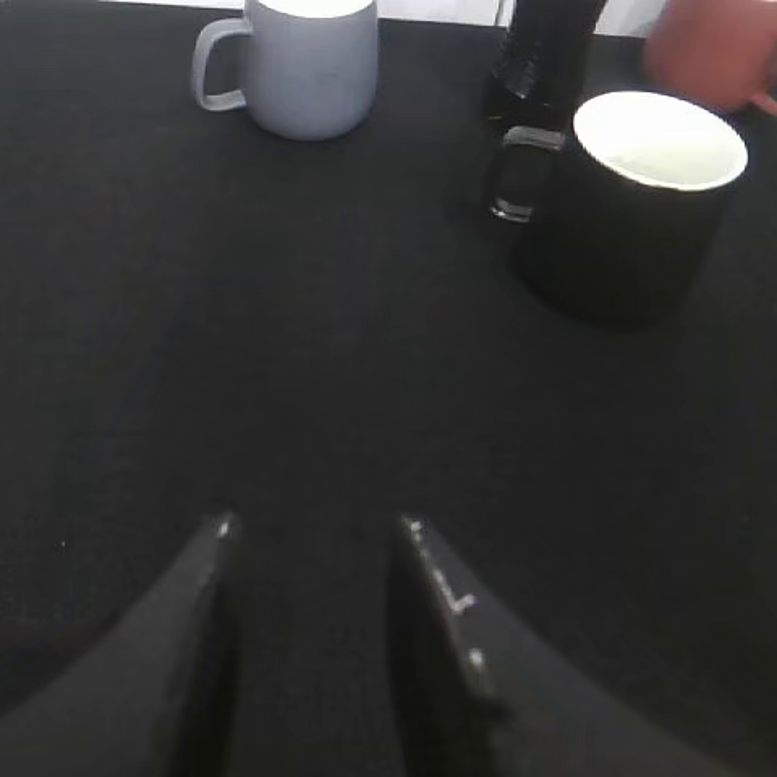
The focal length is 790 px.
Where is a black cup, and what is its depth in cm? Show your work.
Location: (624, 222)
Edges: (554, 304), (651, 94)
Size in the image = sqrt((651 - 554)^2 + (304 - 94)^2) = 231 px
True size: about 11.6 cm
Distance = focal length * true size / size in the image = 790 * 11.6 / 231 = 39.7 cm
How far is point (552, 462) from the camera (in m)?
0.347
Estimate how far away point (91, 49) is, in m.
0.561
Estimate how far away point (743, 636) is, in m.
0.300
